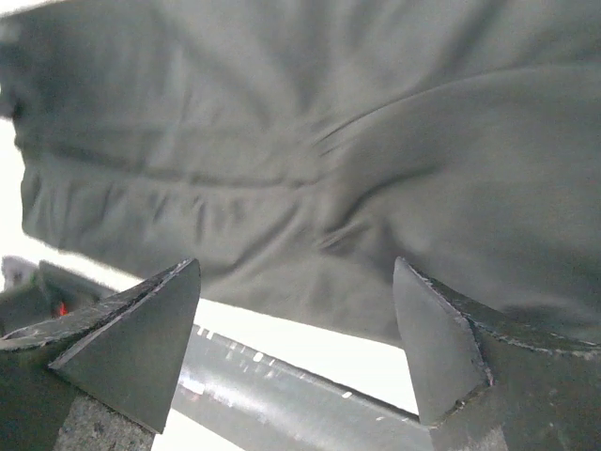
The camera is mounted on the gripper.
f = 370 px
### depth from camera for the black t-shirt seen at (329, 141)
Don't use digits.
twenty-two centimetres

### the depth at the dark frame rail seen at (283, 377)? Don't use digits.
twenty-nine centimetres

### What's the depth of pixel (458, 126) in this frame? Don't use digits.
eighteen centimetres

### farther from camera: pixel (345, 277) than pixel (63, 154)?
no

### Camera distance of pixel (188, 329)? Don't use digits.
thirteen centimetres

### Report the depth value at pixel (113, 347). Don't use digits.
eight centimetres

